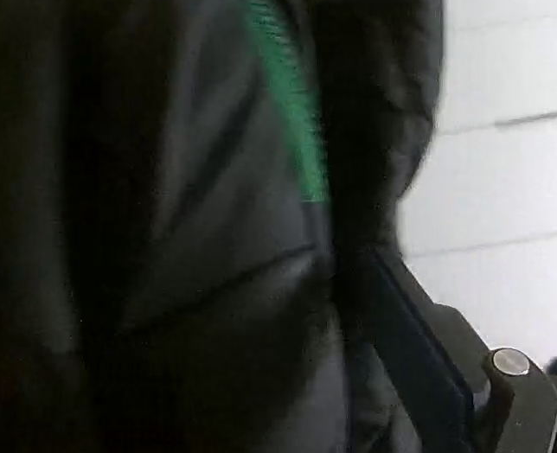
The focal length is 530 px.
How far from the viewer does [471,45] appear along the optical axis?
1.69 m

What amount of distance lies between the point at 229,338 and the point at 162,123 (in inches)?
1.72

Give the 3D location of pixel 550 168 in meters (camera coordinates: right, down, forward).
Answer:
(0.860, -0.131, 1.519)

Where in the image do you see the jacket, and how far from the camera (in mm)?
(163,139), 95 mm

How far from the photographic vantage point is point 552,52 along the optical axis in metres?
1.60

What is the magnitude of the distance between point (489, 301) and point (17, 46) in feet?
5.18

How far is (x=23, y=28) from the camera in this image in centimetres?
9.6

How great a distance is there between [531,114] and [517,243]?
1.362 ft

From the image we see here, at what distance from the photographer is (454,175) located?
1604 mm

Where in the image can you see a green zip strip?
(276, 53)

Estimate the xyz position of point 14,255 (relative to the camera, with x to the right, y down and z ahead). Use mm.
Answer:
(-50, 7, 94)

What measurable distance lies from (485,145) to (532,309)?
524 millimetres

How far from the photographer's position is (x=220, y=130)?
0.342 ft

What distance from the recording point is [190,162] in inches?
3.92

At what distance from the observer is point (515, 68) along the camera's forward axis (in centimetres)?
162.6

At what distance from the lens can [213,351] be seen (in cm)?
10.2
